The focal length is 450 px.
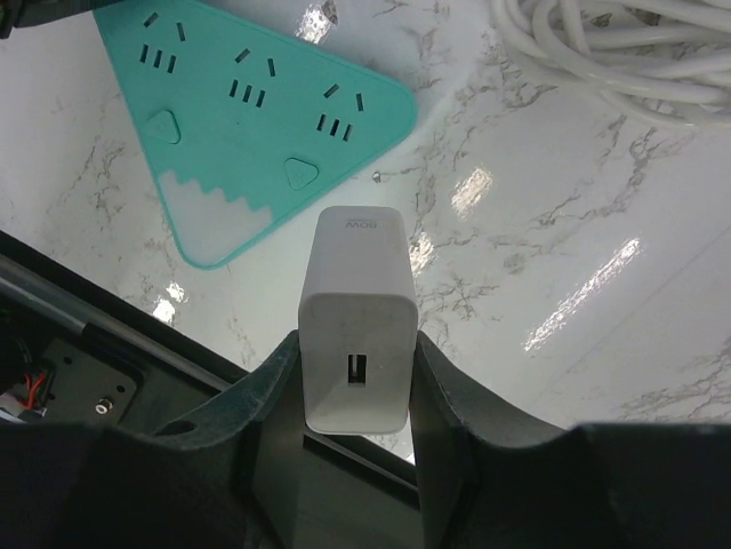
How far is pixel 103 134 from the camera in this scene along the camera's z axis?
24.8cm

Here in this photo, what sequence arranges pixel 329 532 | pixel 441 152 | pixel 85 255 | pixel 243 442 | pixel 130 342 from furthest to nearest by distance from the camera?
1. pixel 329 532
2. pixel 130 342
3. pixel 85 255
4. pixel 441 152
5. pixel 243 442

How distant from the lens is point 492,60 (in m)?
0.217

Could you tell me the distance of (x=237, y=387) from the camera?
0.312ft

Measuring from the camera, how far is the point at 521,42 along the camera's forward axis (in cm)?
19.6

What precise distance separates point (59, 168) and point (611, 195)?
313mm

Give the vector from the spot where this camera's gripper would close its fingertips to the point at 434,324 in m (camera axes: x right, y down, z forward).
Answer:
(0.047, 0.010, 0.134)

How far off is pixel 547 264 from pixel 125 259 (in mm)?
259

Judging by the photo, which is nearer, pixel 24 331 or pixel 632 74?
pixel 632 74

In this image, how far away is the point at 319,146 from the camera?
0.672 ft

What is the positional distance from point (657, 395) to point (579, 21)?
9.37 inches

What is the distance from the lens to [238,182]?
21.1 centimetres

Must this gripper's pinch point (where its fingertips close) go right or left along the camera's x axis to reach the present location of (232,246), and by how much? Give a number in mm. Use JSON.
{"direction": "left", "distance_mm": 65}

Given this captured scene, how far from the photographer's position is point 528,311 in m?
0.274

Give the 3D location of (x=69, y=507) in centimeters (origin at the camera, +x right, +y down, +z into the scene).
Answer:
(-2.2, 1.7, 3.3)

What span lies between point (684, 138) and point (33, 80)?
343 millimetres

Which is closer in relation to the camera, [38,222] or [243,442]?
[243,442]

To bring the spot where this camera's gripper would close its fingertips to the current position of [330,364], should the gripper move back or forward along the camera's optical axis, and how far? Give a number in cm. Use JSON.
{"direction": "back", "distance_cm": 2.4}

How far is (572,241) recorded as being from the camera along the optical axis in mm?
253

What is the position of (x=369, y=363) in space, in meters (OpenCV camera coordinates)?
(0.002, 0.024, 0.125)

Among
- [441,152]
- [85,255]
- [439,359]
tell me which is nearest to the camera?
[439,359]

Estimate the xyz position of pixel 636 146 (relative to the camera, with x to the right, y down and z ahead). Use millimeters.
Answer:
(141, -66, 228)

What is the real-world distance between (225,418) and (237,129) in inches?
6.22

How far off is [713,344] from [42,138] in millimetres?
418

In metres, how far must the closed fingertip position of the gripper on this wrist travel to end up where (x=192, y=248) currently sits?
0.122

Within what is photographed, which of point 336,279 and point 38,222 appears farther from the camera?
point 38,222

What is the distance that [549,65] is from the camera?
201mm
